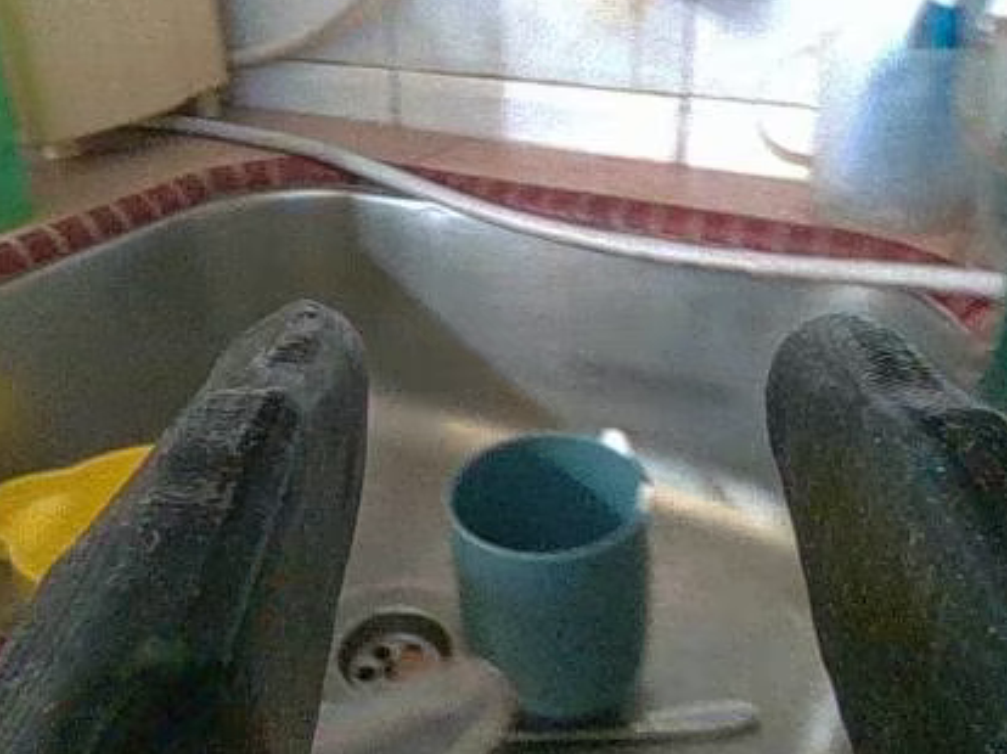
What's the actual width across the teal cup at pixel (x=548, y=567)? Measure in centimetres. Round it.
7
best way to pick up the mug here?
Keep it upright, grip both sides gently below the rim
How long is it, the teal cup at pixel (x=548, y=567)? Measure in centimetres. Round it.
11
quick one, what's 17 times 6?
102
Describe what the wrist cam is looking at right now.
The camera is looking down into a stainless steel basin with a cup standing near the drain and a utensil lying beside it. Something yellow is partly hidden at the left, and two dark gripper fingers reach in from the bottom corners. Behind the basin there's a reddish border, a pale hose or cable and a white tiled wall.
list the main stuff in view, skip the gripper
Sink, cup, utensil, drain, yellow item, pale hose, tiled wall
